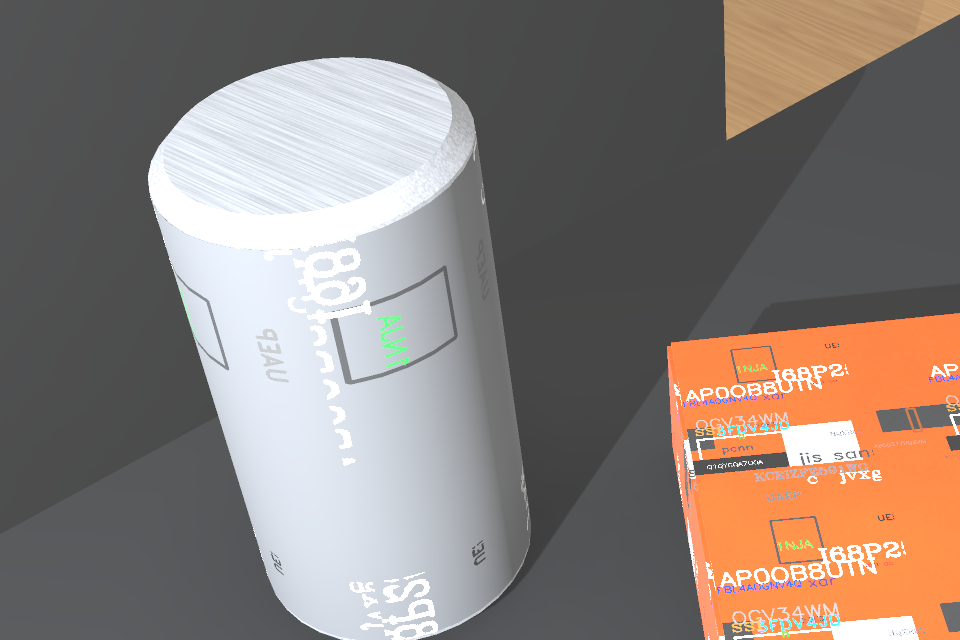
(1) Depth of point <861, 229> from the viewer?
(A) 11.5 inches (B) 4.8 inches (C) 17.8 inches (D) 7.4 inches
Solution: C
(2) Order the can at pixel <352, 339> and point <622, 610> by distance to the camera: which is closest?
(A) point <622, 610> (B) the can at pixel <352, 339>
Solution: B
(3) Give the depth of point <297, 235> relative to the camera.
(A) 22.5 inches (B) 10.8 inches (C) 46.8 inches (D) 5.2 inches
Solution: B
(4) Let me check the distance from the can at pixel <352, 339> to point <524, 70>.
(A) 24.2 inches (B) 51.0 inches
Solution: A
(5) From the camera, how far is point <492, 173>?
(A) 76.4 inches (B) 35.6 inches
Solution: B
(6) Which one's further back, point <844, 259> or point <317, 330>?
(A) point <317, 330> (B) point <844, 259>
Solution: B
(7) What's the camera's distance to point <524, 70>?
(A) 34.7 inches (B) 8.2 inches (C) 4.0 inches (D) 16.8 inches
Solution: A
